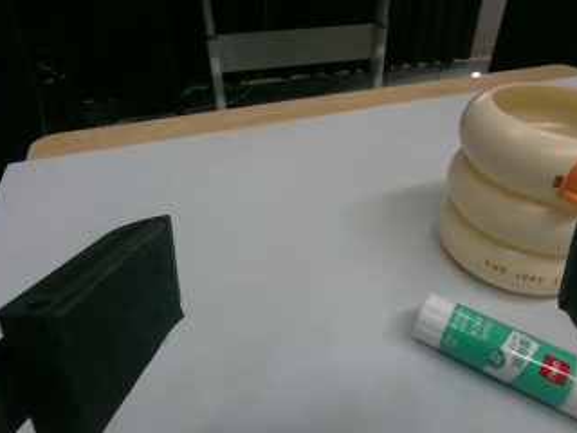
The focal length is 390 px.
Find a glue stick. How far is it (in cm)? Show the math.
Pixel: (529, 361)
Edge pixels: (518, 388), (541, 340)
Apparent size = sqrt((541 - 518)^2 + (388 - 340)^2) = 53 px
Actual size ≈ 2.5 cm
Depth = focal length * actual size / apparent size = 390 * 2.5 / 53 = 18.4 cm
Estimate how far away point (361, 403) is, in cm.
18.0
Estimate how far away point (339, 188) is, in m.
0.316
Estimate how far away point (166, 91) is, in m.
1.572
